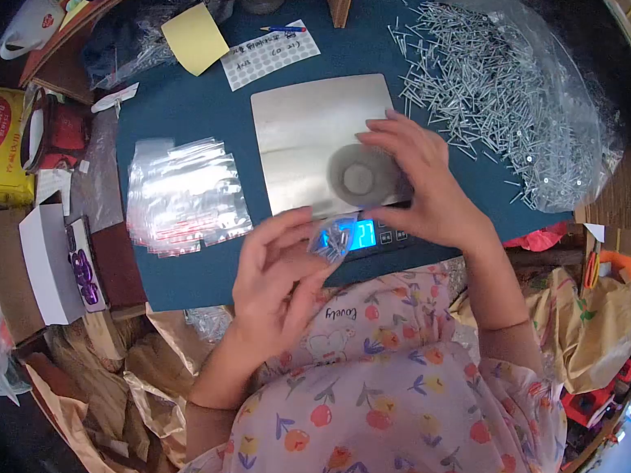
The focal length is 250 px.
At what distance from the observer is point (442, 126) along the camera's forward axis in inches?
11.25

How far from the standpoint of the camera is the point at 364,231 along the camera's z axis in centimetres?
29.1

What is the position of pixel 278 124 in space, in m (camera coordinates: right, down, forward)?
(-0.042, -0.122, 0.255)

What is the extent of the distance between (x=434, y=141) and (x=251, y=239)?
0.631ft

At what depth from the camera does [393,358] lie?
23.7cm

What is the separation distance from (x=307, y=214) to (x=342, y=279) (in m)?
0.185

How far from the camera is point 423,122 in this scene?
288 mm

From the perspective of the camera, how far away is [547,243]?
1.523 ft

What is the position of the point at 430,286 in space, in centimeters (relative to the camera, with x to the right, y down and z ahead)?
(18.0, 7.9, 35.8)

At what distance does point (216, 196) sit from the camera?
295mm

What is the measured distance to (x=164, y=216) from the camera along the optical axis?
0.290 meters

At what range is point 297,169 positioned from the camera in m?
0.265

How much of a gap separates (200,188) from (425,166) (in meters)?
0.259

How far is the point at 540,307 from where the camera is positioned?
1.467 feet

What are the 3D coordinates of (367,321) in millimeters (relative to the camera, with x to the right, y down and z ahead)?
(67, 112, 313)

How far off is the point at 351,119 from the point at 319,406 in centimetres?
29.6
